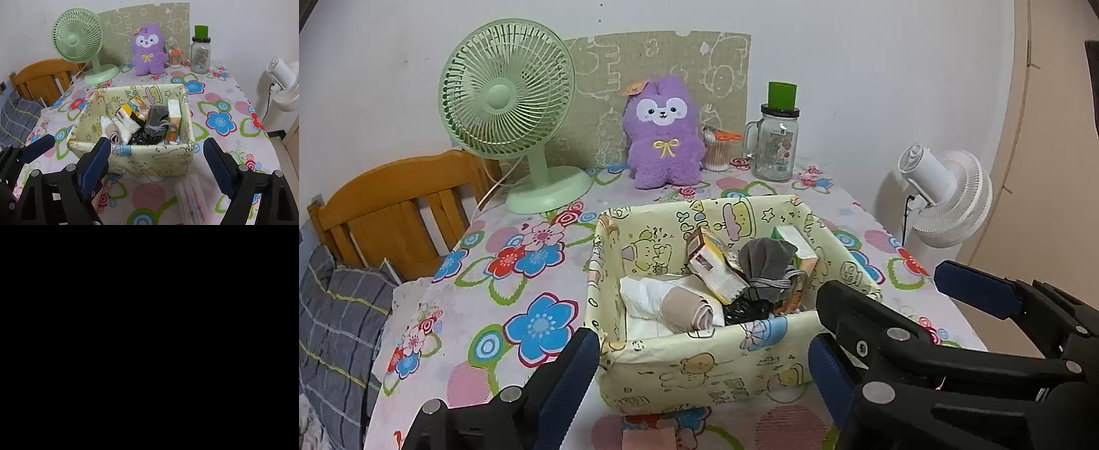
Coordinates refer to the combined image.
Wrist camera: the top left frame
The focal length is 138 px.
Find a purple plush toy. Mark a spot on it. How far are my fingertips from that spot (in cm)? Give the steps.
Where the fingertips would meet: at (157, 140), depth ≈ 12.9 cm
Purple plush toy: at (150, 50), depth ≈ 50.6 cm
Ahead = object depth - fingertip depth = 50.6 - 12.9 = 37.7 cm
Right of the fingertips ≈ -2.6 cm
Down from the fingertips ≈ -23.5 cm
Total distance = √(ahead² + right² + down²) = √(37.7² + (-2.6)² + (-23.5)²) = 44.5 cm
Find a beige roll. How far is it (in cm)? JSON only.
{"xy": [115, 137], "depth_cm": 22.2}
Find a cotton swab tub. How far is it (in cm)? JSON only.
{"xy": [175, 58], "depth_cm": 55.4}
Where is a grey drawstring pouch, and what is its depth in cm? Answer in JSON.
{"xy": [157, 116], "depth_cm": 22.7}
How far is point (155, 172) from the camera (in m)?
0.210
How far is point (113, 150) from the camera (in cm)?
16.8
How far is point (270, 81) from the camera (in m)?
0.634
